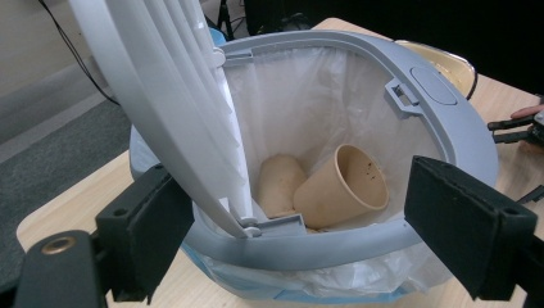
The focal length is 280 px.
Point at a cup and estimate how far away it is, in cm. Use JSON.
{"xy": [343, 191], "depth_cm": 26.5}
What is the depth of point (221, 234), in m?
0.13
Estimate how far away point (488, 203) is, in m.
0.07
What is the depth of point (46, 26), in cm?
114.3
